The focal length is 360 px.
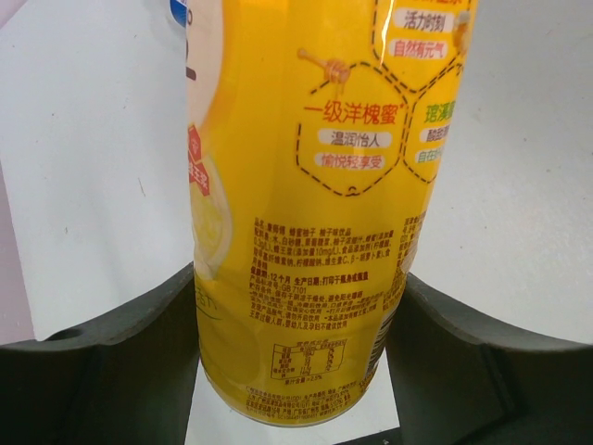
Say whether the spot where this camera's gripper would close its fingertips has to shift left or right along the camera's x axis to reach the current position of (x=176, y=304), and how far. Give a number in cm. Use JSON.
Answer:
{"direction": "left", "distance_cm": 3.5}

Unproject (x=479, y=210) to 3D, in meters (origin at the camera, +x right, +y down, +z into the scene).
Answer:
(0.139, -0.011, 0.279)

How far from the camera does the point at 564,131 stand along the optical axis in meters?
0.26

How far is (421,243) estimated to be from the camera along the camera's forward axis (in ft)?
0.96

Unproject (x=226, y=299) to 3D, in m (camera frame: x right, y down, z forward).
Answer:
(-0.018, 0.018, 0.090)

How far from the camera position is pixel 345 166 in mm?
70

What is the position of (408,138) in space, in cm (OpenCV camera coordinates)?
(2.1, -1.7, 7.1)

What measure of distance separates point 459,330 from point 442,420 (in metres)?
0.02

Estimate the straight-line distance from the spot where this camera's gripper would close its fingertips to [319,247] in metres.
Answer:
0.07

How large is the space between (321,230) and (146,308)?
5.4cm

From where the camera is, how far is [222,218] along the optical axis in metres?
0.08

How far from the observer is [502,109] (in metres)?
0.28

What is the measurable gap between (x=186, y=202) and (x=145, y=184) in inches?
2.68

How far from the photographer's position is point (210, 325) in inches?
3.96

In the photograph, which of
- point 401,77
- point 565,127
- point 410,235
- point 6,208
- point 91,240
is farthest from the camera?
point 6,208

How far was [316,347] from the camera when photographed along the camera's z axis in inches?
3.58

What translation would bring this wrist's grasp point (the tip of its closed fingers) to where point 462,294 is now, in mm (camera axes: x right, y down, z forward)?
(128, 36, 129)

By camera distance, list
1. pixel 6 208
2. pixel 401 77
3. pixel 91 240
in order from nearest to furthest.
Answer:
pixel 401 77
pixel 91 240
pixel 6 208

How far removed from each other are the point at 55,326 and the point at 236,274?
0.50m

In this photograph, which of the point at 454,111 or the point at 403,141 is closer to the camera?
the point at 403,141

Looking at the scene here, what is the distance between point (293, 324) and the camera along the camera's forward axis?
0.09m

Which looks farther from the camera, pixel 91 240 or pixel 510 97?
pixel 91 240

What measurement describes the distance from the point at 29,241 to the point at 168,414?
0.53 metres

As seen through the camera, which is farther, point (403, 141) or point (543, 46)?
point (543, 46)

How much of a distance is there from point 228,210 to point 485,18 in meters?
0.31

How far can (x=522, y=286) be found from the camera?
0.864 feet

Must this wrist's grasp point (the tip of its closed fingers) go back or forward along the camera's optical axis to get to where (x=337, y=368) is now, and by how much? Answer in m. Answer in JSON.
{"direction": "back", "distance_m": 0.052}
